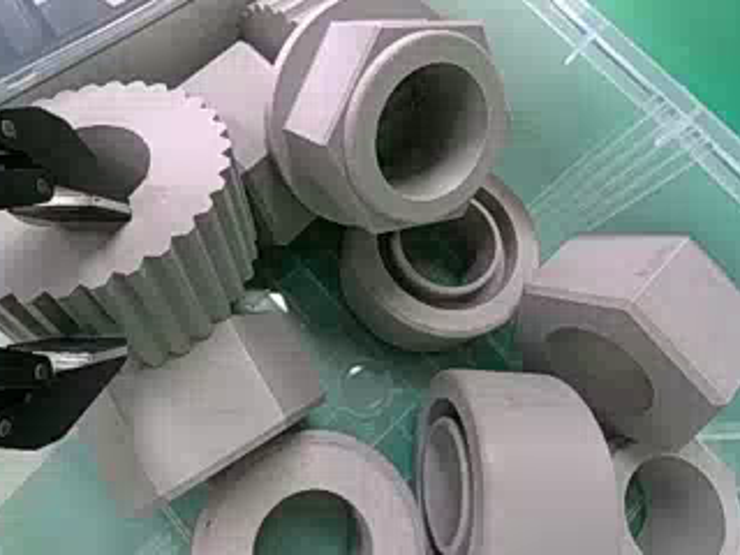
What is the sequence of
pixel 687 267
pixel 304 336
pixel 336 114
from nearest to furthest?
1. pixel 336 114
2. pixel 687 267
3. pixel 304 336

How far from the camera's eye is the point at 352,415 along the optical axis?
0.893 feet

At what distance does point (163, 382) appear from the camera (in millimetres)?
193

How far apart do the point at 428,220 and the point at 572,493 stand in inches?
4.33

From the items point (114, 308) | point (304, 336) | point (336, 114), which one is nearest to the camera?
point (114, 308)

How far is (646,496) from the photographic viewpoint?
10.92 inches

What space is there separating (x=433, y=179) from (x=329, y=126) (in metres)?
0.05

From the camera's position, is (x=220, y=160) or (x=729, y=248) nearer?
(x=220, y=160)

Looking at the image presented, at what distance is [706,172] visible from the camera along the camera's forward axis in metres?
0.20

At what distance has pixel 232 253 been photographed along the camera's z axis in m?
0.20

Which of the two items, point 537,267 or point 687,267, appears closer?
point 687,267

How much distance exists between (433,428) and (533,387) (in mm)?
52

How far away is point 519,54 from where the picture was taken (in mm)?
222

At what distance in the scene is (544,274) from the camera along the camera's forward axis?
0.760ft

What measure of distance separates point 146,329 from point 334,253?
13.6 centimetres

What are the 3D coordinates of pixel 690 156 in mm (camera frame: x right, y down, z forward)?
(121, -46, 198)

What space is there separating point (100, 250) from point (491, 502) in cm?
15.0

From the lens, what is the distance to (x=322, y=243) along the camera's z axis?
294mm

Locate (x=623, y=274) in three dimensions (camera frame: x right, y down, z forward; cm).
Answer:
(10.0, -0.1, 20.7)

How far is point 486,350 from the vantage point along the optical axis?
0.961 feet

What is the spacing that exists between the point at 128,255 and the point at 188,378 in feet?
0.23

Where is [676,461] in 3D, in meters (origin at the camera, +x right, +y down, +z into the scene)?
(0.146, 0.088, 0.248)

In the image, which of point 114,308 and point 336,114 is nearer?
point 114,308
